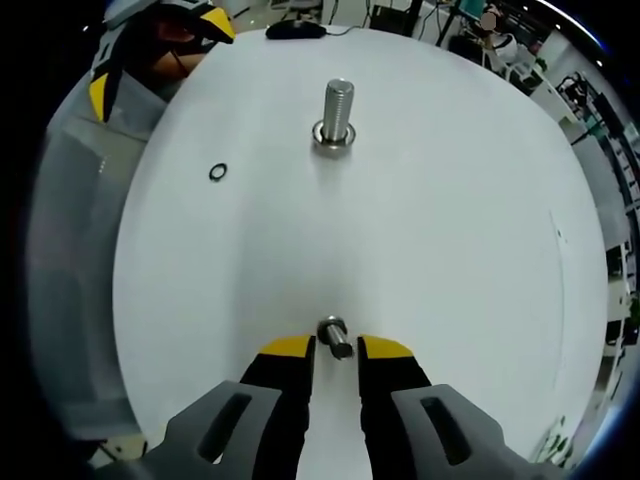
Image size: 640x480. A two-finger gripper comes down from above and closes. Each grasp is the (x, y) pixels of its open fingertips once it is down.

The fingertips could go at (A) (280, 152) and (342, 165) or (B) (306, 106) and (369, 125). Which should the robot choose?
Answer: B

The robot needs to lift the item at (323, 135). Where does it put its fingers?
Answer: [[309, 114], [363, 121]]

